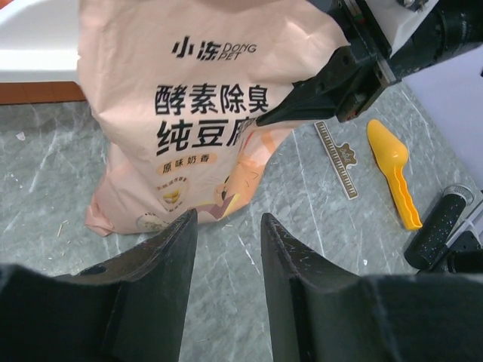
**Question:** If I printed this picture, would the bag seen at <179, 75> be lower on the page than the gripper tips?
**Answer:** no

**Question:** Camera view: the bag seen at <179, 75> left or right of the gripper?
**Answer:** left

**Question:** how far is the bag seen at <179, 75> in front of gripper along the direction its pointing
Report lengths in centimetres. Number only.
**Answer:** 8.8

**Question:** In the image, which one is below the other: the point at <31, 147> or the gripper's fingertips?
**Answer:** the gripper's fingertips

